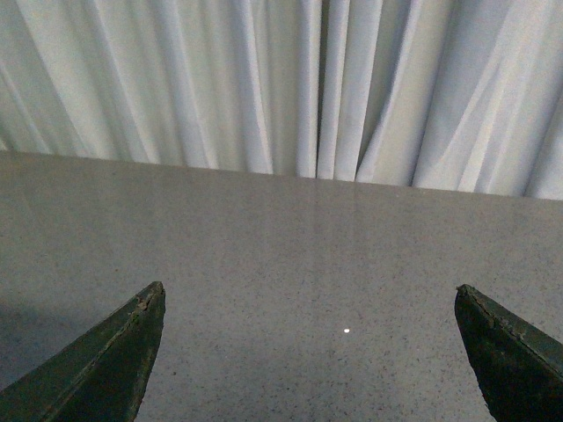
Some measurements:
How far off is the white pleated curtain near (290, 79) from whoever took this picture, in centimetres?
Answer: Maybe 60.3 cm.
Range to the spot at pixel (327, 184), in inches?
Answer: It's 25.6 in away.
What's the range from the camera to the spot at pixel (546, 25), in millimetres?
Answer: Maybe 449 mm.
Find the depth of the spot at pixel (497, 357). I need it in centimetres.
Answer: Roughly 8.1 cm from the viewpoint.
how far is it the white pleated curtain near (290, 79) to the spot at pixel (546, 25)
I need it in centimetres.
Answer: It comes to 36.1 cm.
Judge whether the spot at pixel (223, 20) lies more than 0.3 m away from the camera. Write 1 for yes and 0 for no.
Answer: 1
